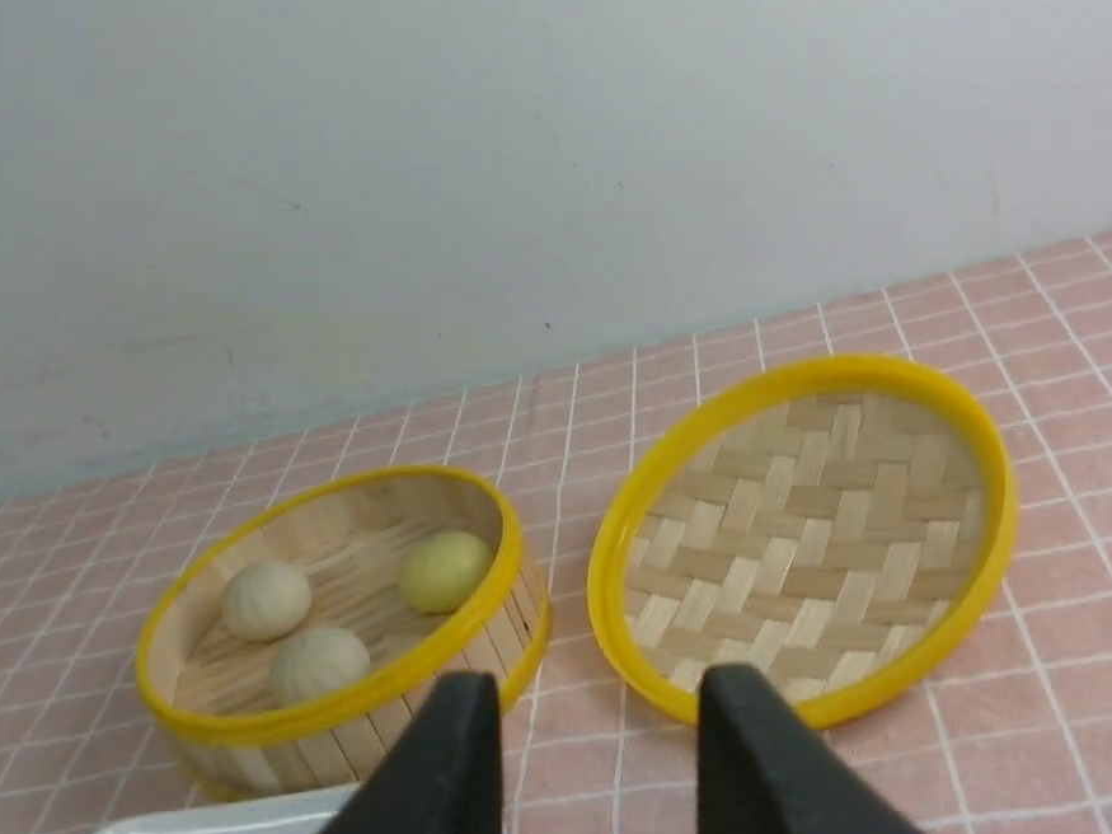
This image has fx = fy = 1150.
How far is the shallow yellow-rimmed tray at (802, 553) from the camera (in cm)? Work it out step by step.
Physical span ≈ 21.9 cm
Edge pixels: (626, 680), (984, 411)
Span in pixels = sqrt((984 - 626)^2 + (680 - 411)^2) = 448 px
Distance = focal length * physical span / span in pixels = 1150 * 21.9 / 448 = 56.2 cm
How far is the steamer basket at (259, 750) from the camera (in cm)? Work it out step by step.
Physical span ≈ 20.8 cm
Edge pixels: (158, 720), (524, 543)
Span in pixels = sqrt((524 - 158)^2 + (720 - 543)^2) = 407 px
Distance = focal length * physical span / span in pixels = 1150 * 20.8 / 407 = 58.8 cm
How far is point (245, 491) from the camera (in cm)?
94.1
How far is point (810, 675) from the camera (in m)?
0.54
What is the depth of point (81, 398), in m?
1.02
